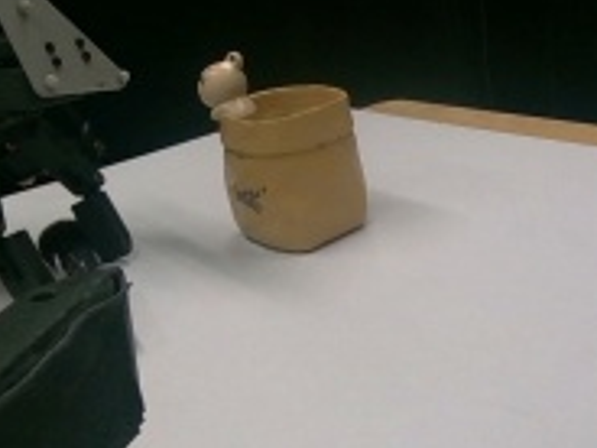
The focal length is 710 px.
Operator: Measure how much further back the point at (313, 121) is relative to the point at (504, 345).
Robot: 9.9 centimetres
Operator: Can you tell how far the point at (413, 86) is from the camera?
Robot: 151.1 centimetres
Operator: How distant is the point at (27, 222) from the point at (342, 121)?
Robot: 27.4 centimetres
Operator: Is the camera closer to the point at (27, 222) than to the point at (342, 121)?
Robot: no
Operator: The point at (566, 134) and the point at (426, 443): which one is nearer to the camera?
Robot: the point at (426, 443)
